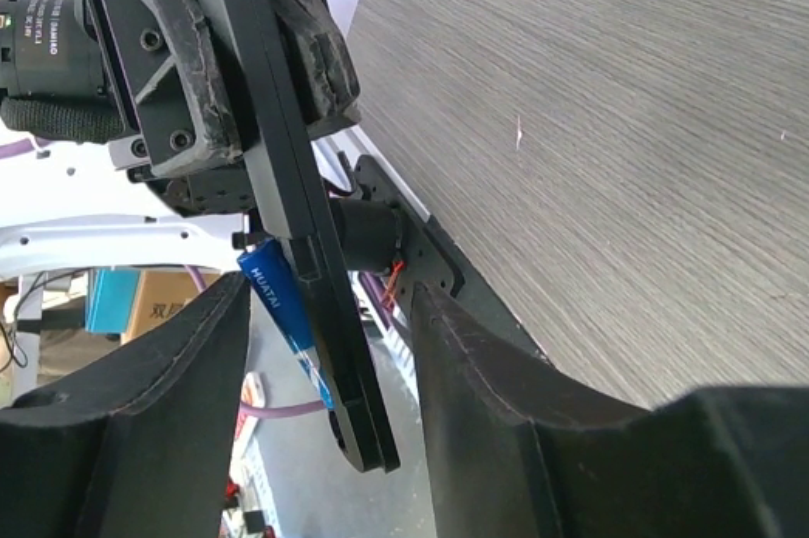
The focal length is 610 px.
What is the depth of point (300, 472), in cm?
68.7
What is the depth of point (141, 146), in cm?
18.8
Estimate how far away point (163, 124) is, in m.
0.174
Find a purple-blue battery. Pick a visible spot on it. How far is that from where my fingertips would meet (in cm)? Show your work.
Where the fingertips would meet: at (329, 287), depth ≈ 14.9 cm
Purple-blue battery: at (282, 313), depth ≈ 13.3 cm
Ahead = object depth - fingertip depth = 13.3 - 14.9 = -1.6 cm
Right of the fingertips ≈ -1.0 cm
Down from the fingertips ≈ 0.4 cm
Straight-line distance = sqrt(ahead^2 + right^2 + down^2) = sqrt((-1.6)^2 + (-1.0)^2 + 0.4^2) = 1.9 cm
